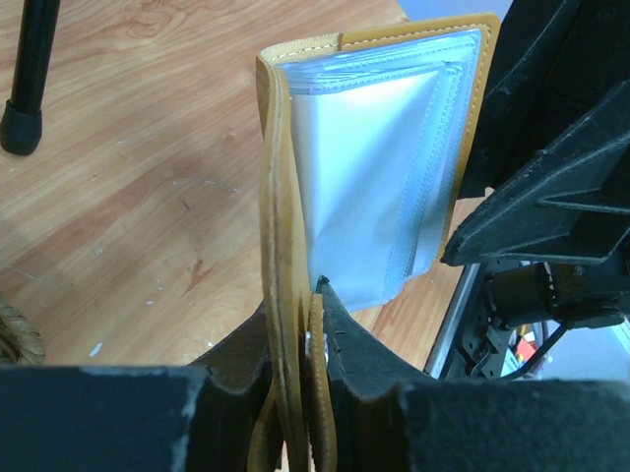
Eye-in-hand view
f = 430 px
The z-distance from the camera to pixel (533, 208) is 14.6 cm.
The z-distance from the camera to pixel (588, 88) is 16.7 cm.
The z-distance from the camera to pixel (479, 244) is 14.2 cm.
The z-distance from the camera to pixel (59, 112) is 24.7 cm.
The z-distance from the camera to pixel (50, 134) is 24.0 cm.
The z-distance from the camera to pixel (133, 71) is 28.8 cm.
